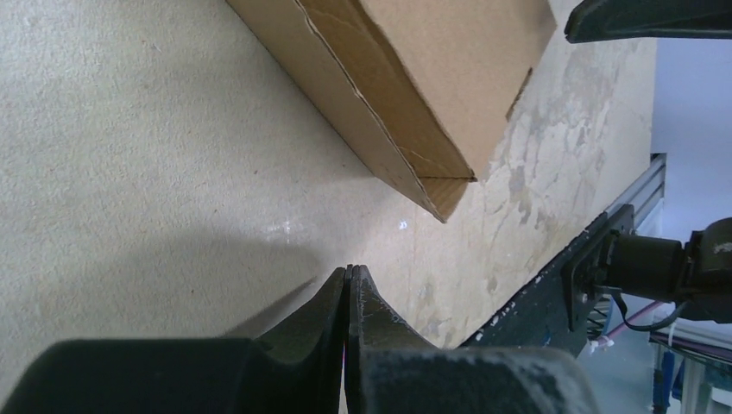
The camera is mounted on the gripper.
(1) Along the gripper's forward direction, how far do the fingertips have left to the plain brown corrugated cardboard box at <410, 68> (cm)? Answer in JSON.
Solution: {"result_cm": 2.0}
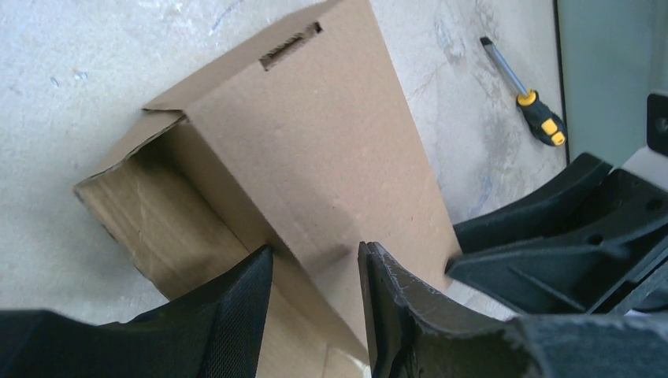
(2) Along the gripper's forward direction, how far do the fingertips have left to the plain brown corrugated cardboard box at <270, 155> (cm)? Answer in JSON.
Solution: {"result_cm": 0.9}
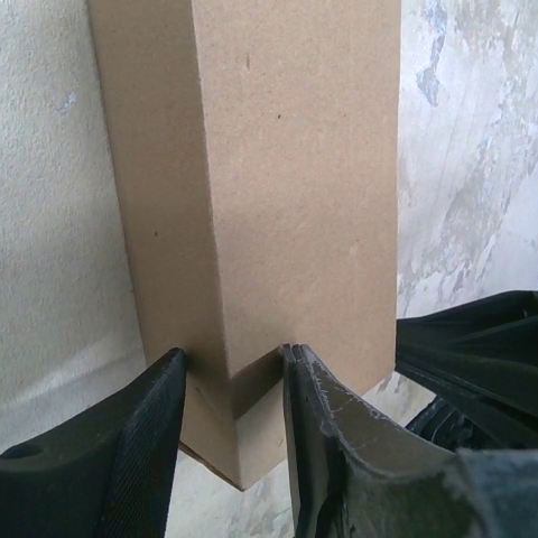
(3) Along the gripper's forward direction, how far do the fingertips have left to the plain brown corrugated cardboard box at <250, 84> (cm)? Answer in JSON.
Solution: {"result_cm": 3.2}
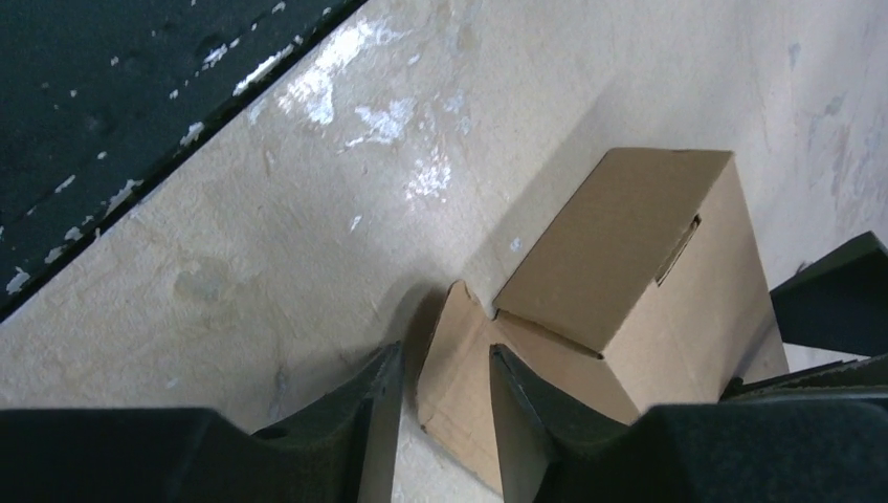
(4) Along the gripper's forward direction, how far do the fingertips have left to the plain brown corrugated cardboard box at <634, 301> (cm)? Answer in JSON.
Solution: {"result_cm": 0.5}
